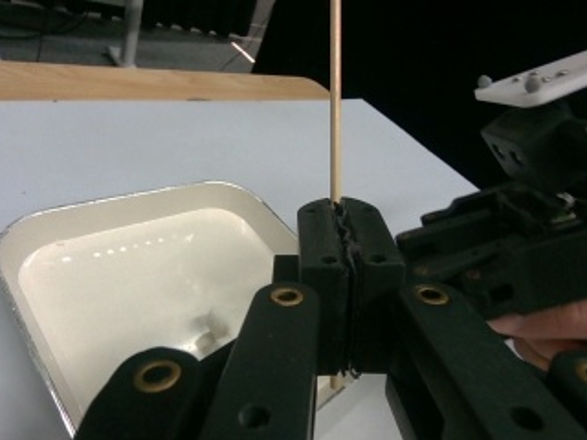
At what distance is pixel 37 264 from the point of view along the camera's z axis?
192 millimetres

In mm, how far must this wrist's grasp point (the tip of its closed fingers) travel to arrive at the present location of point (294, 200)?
206

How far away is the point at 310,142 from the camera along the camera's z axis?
1.331 ft

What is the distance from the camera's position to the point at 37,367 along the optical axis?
0.145 m

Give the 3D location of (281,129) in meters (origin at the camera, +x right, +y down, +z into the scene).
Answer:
(-0.012, -0.091, 0.401)

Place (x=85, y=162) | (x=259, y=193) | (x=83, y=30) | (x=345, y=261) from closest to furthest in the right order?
(x=345, y=261)
(x=85, y=162)
(x=259, y=193)
(x=83, y=30)

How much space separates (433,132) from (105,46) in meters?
1.482

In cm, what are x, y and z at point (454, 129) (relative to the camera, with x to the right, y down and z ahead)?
(35.8, -20.2, 88.1)

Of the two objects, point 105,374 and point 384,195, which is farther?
point 384,195

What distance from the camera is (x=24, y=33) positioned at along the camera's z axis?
1.541 m

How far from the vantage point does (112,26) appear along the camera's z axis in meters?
1.874

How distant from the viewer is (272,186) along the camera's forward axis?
32.1 cm

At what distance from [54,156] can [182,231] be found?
98mm

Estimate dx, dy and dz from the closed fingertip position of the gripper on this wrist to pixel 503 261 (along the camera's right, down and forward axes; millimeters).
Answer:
(71, 8, 39)

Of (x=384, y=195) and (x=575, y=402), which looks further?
(x=384, y=195)

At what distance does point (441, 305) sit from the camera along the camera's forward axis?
70 millimetres

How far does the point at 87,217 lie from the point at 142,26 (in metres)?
2.094

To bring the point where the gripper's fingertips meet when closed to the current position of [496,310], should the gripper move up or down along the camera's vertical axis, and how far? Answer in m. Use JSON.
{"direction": "down", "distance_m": 0.028}

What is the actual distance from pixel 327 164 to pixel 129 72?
226 millimetres

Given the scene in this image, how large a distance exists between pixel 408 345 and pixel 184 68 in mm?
1944

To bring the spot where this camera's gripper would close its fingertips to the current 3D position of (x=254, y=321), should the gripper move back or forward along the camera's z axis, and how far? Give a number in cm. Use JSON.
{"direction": "back", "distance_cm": 4.7}

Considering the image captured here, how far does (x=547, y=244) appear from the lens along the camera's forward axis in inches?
5.84

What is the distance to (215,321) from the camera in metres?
0.190

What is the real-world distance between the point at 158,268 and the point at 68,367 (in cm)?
6.7

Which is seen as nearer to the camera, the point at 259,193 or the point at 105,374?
the point at 105,374

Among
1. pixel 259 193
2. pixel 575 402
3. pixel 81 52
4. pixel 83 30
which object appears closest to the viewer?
pixel 575 402

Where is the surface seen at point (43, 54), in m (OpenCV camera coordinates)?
(-0.937, -0.622, 1.489)
